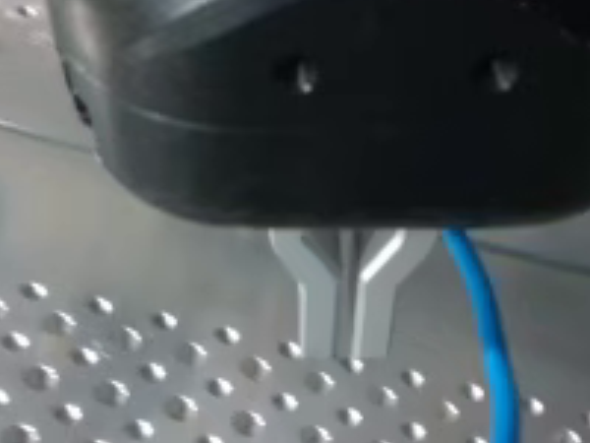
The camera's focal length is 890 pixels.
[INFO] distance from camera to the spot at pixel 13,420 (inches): 9
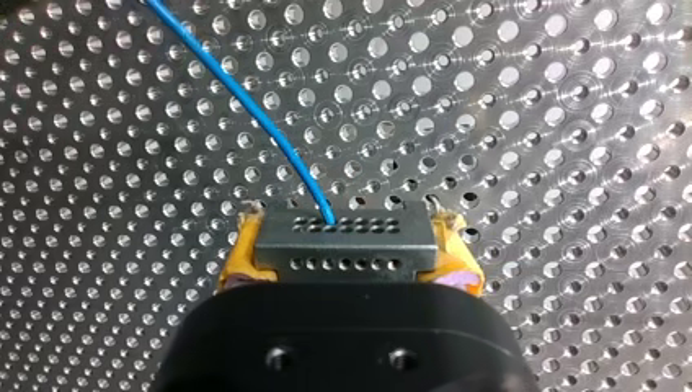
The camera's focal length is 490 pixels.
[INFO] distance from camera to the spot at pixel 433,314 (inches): 3
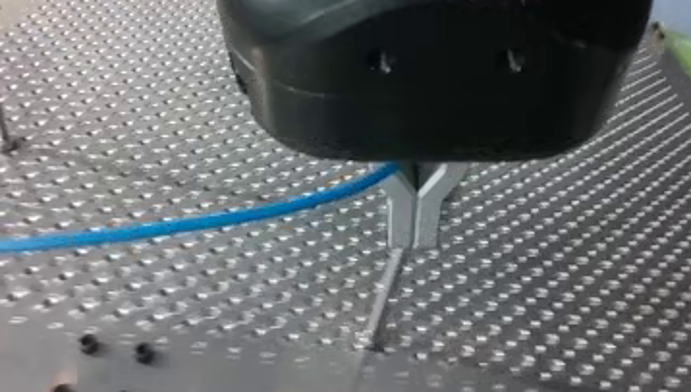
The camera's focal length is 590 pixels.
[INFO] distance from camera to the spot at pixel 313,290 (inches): 15
